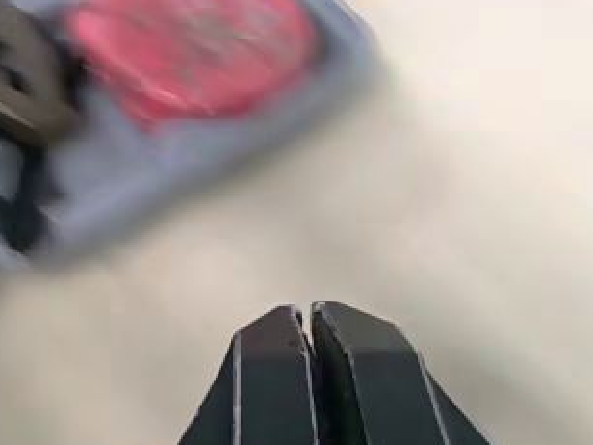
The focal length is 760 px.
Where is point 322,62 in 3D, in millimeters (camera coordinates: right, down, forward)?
(6, -41, 199)

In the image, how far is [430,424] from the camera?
0.068 m

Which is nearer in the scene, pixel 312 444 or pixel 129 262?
pixel 312 444

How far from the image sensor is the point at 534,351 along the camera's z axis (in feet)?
0.589

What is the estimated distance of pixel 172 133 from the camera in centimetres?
18.1

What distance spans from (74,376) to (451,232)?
9.9 centimetres

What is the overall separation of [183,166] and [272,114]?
2.5 cm

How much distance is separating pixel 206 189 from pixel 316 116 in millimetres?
38

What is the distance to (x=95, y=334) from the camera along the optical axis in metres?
0.162

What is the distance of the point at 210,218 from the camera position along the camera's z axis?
0.183m

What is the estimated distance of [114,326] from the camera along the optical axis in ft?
0.536

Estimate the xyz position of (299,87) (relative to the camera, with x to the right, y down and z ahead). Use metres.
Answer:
(0.000, -0.033, 0.191)

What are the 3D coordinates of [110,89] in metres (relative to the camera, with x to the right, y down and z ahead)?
(-0.047, -0.033, 0.188)

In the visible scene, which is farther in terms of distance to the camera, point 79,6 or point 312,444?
point 79,6

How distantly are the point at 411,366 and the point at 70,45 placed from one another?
5.85 inches

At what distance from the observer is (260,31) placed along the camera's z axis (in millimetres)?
199

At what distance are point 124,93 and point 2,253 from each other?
0.052 m

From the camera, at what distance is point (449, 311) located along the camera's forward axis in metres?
0.181

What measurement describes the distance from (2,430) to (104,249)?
4.7cm

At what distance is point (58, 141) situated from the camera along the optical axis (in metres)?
0.179
